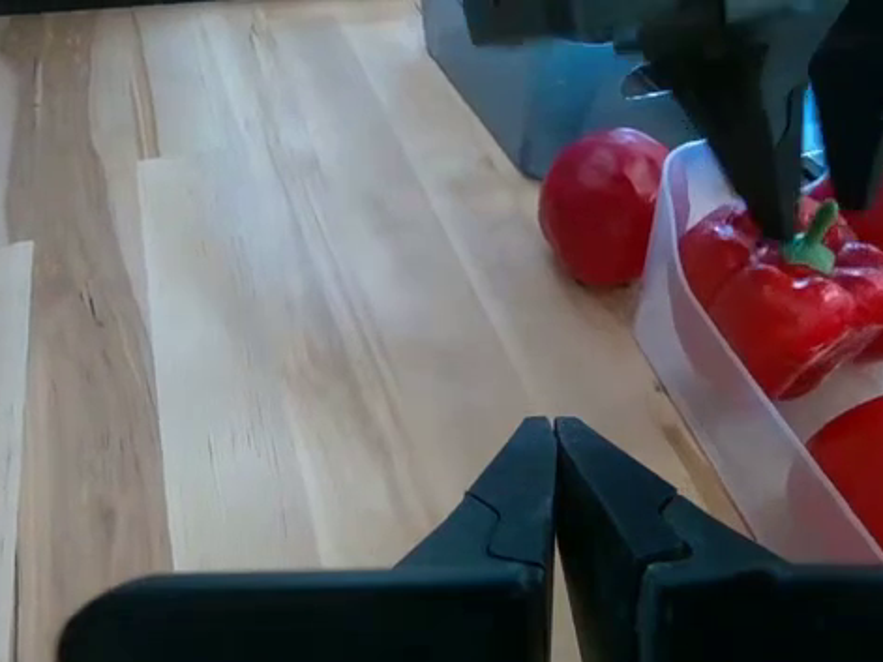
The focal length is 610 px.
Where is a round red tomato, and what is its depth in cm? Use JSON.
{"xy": [604, 203], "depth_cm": 25.0}
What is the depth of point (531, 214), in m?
0.316
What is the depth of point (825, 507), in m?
0.171
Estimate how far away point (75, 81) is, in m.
0.349
